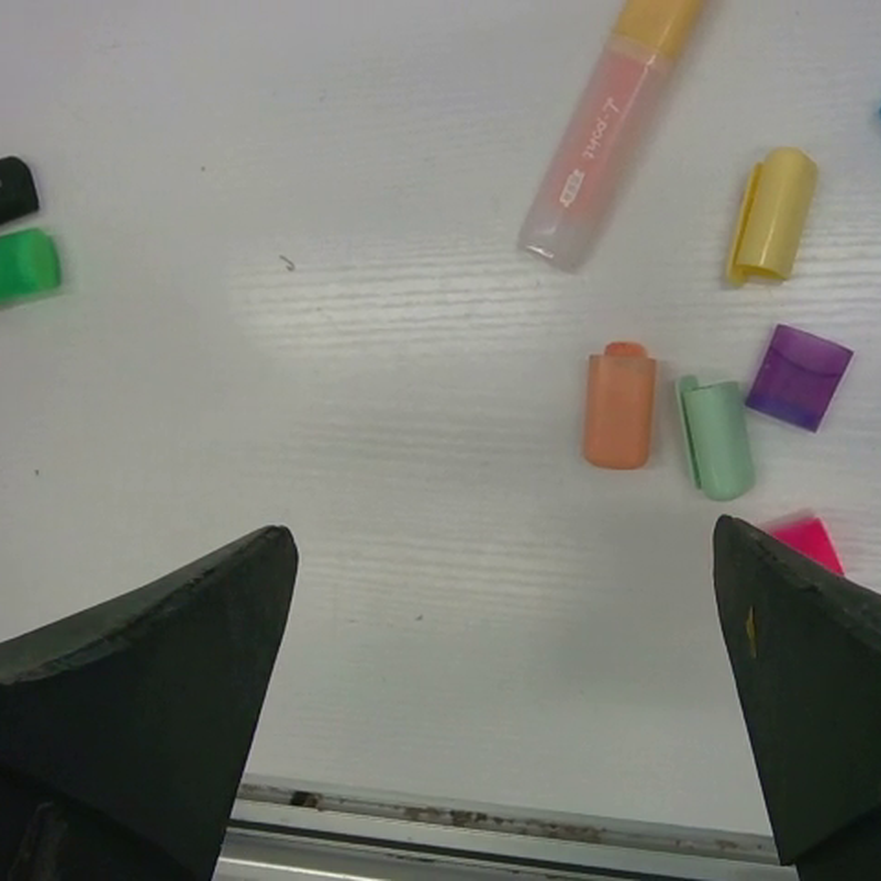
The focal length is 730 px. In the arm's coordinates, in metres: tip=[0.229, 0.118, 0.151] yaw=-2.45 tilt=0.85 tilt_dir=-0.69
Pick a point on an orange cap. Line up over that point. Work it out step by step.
Orange cap: pixel (623, 375)
Going straight down, the gripper lands at: (587, 480)
Gap right in the image ≈ 0.016 m
Gap up in the image ≈ 0.038 m
Image right, in the arm's axes = (cos(yaw), sin(yaw)) = (cos(-2.45), sin(-2.45)) = (-0.770, -0.638)
Image up, in the arm's axes = (-sin(yaw), cos(yaw)) = (0.638, -0.770)
Move = gap right × image right + gap up × image up = 0.016 × (-0.770, -0.638) + 0.038 × (0.638, -0.770) = (0.012, -0.039) m
Goal = tip + move = (0.229, 0.118) + (0.012, -0.039) = (0.241, 0.079) m
Distance to move = √(0.012² + (-0.039)²) = 0.041 m
Lined up already (within 0.02 m)? 0.041 ≥ 0.02, so no
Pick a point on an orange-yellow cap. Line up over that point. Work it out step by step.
Orange-yellow cap: pixel (659, 26)
Going straight down, the gripper lands at: (587, 480)
Gap right in the image ≈ 0.030 m
Gap up in the image ≈ 0.152 m
Image right, in the arm's axes = (cos(yaw), sin(yaw)) = (cos(-2.45), sin(-2.45)) = (-0.770, -0.638)
Image up, in the arm's axes = (-sin(yaw), cos(yaw)) = (0.638, -0.770)
Move = gap right × image right + gap up × image up = 0.030 × (-0.770, -0.638) + 0.152 × (0.638, -0.770) = (0.074, -0.136) m
Goal = tip + move = (0.229, 0.118) + (0.074, -0.136) = (0.303, -0.018) m
Distance to move = √(0.074² + (-0.136)²) = 0.155 m
Lined up already (within 0.02 m)? 0.155 ≥ 0.02, so no
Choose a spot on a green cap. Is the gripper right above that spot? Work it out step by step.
Green cap: pixel (15, 267)
Going straight down, the gripper lands at: (587, 480)
Gap right in the image ≈ -0.234 m
Gap up in the image ≈ 0.089 m
Image right, in the arm's axes = (cos(yaw), sin(yaw)) = (cos(-2.45), sin(-2.45)) = (-0.770, -0.638)
Image up, in the arm's axes = (-sin(yaw), cos(yaw)) = (0.638, -0.770)
Move = gap right × image right + gap up × image up = -0.234 × (-0.770, -0.638) + 0.089 × (0.638, -0.770) = (0.237, 0.081) m
Goal = tip + move = (0.229, 0.118) + (0.237, 0.081) = (0.466, 0.199) m
Distance to move = √(0.237² + 0.081²) = 0.250 m
Lined up (within 0.02 m)? 0.250 ≥ 0.02, so no
